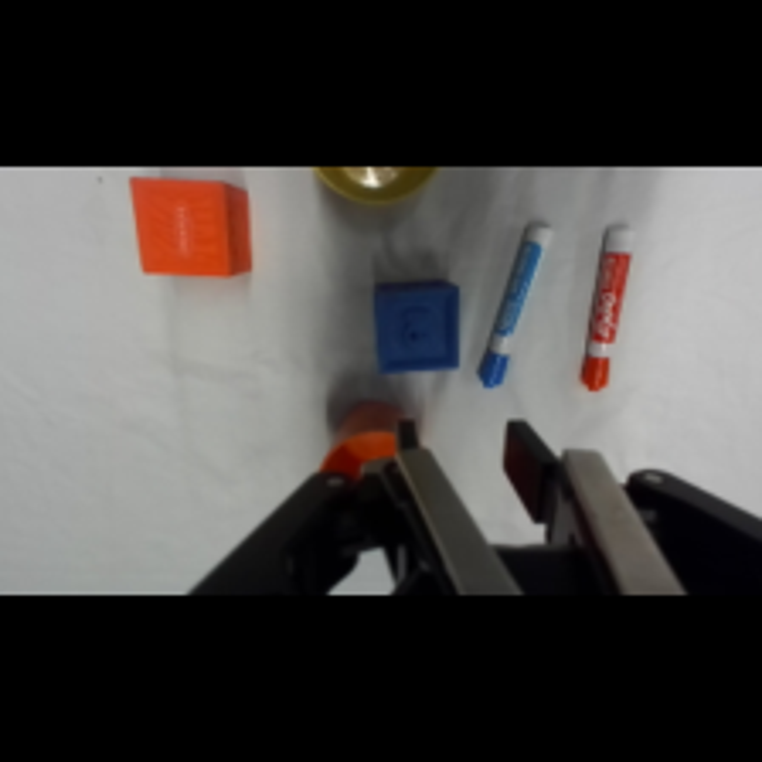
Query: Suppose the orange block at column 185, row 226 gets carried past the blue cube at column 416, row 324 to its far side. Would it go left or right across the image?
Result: Right
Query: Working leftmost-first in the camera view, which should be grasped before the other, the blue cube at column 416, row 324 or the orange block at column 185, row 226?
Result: The orange block
